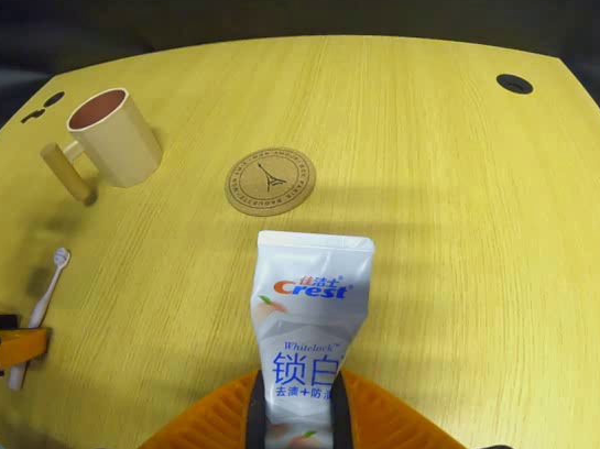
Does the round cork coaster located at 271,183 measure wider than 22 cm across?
no
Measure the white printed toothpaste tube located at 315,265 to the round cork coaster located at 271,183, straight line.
23.7 cm
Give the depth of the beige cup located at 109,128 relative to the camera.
32.2 cm
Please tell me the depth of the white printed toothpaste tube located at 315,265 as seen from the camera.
13.1 cm
